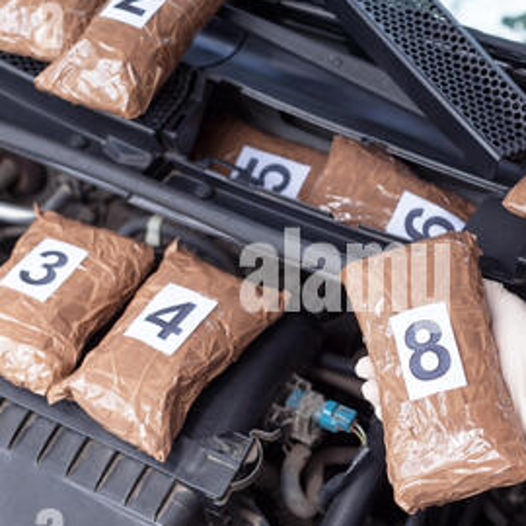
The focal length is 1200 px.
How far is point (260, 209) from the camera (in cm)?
99.4
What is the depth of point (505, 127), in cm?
96.1
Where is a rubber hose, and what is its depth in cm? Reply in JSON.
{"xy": [347, 511], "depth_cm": 92.7}
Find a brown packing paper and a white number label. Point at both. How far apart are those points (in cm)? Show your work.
Brown packing paper: pixel (456, 413), depth ≈ 83.7 cm
White number label: pixel (427, 351), depth ≈ 85.4 cm
Difference in the image plane ≈ 4.7 cm
Depth difference = 85.4 − 83.7 = 1.7 cm
Straight-line distance = √(difference in the image plane² + depth difference²) = √(4.7² + 1.7²) = 5.0 cm
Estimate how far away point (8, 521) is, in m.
0.91
